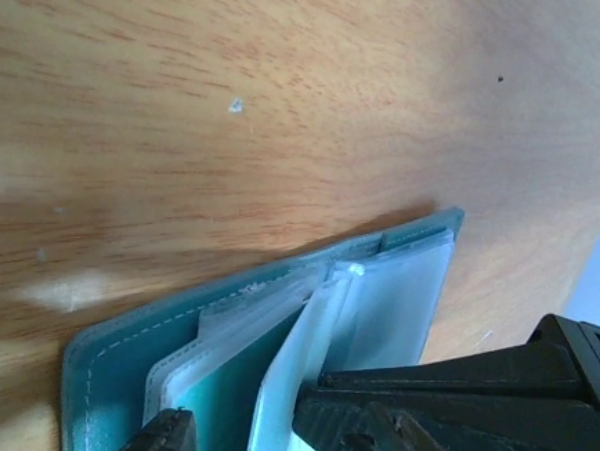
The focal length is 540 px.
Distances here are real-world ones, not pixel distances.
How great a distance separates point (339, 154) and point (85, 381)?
79 millimetres

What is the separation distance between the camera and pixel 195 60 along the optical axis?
91 millimetres

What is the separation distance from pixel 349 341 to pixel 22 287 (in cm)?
10.1

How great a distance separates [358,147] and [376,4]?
0.03 metres

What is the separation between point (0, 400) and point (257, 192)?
0.06 meters

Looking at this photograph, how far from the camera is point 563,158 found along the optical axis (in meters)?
0.34

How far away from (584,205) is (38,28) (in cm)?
49.2

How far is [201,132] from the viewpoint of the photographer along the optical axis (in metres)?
0.10

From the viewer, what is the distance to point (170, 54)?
8.7 centimetres

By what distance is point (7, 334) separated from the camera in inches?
3.18

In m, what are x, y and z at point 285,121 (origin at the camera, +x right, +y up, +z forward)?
(-0.003, 0.022, 0.116)

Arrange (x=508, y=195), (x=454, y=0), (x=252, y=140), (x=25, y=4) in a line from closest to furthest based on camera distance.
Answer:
1. (x=25, y=4)
2. (x=252, y=140)
3. (x=454, y=0)
4. (x=508, y=195)

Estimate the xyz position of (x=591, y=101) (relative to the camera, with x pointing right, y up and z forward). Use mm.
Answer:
(179, 76, 340)

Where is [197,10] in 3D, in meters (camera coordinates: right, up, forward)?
(-0.017, 0.035, 0.088)

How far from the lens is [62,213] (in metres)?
0.08

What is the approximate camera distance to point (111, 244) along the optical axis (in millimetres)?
91

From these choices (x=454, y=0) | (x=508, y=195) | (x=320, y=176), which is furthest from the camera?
(x=508, y=195)

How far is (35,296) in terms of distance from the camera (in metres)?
0.08

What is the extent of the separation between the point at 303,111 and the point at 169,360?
0.195 feet

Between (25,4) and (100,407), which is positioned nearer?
(25,4)

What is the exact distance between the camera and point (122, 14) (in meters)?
0.08

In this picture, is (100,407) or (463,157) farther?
(463,157)
